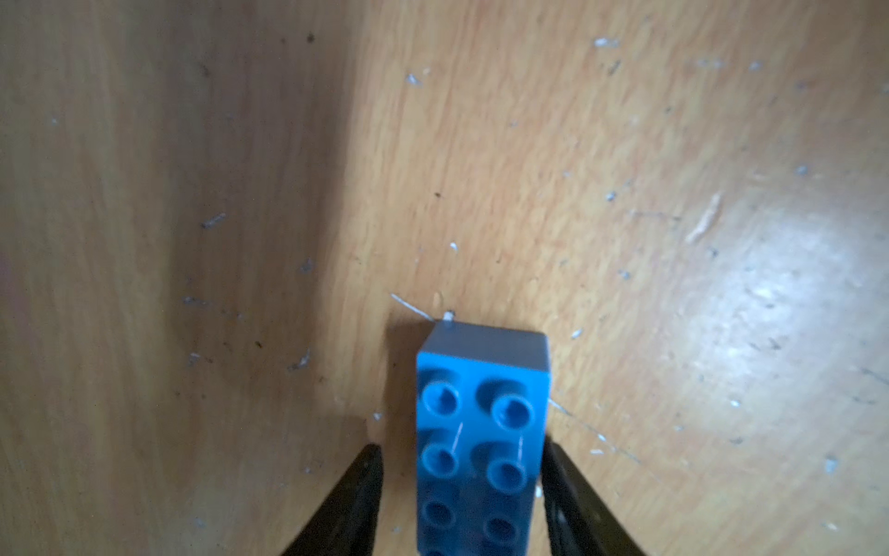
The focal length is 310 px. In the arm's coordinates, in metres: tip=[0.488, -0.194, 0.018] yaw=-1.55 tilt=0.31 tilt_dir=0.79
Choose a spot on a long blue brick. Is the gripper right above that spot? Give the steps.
Long blue brick: pixel (480, 433)
Going straight down, the gripper lands at: (454, 457)
Offset right in the picture: about 0.009 m
Offset up in the picture: about 0.020 m
Picture right, in the arm's axes = (cos(yaw), sin(yaw)) = (cos(-1.55), sin(-1.55)) = (0.021, -1.000)
Picture up, in the arm's axes = (-sin(yaw), cos(yaw)) = (1.000, 0.021)
Move = offset right * picture right + offset up * picture up = 0.009 * (0.021, -1.000) + 0.020 * (1.000, 0.021) = (0.020, -0.009) m
Goal = tip + move = (0.488, -0.194) + (0.020, -0.009) = (0.508, -0.203) m
Length of the move = sqrt(0.020^2 + (-0.009)^2) = 0.022 m
Lined up (within 0.02 m)? 0.022 >= 0.02, so no
